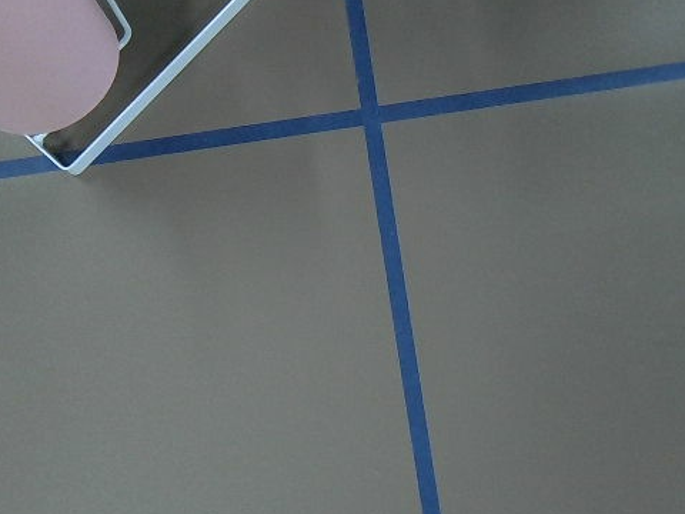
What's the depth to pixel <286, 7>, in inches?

16.4 in

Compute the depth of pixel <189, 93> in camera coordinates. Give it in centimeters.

41.0 cm

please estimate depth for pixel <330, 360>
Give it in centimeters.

39.8 cm

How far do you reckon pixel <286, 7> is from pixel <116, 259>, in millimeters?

186 mm

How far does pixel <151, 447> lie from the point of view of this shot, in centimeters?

39.3 cm

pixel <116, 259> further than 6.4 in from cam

yes

